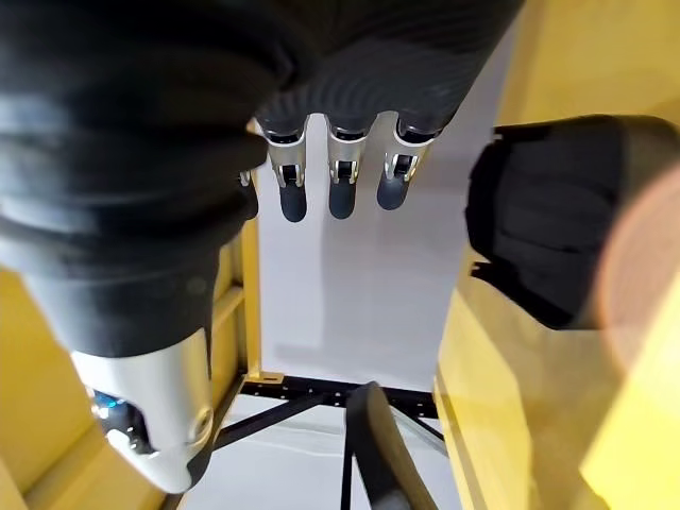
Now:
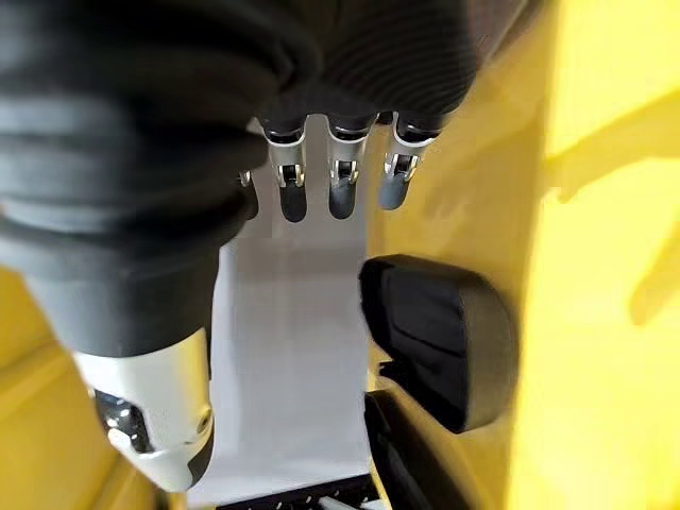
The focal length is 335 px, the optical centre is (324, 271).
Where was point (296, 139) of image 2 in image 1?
on the gripper
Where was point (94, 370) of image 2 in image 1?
on the gripper
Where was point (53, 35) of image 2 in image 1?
on the gripper
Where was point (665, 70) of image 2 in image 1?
out of view
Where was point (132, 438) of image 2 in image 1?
on the gripper
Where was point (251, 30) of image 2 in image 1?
on the gripper
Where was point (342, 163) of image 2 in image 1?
on the gripper
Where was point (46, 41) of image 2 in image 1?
on the gripper
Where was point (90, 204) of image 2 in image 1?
on the gripper
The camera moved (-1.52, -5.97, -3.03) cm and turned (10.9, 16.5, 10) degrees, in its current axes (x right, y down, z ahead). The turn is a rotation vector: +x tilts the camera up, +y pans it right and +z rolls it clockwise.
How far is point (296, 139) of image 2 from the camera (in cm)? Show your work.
Match in image 1: it moves with the camera, so can't triangulate
Depth by eye ≈ 14.8 cm
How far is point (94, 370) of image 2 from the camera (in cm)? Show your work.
Match in image 1: it moves with the camera, so can't triangulate
Depth by eye ≈ 6.4 cm
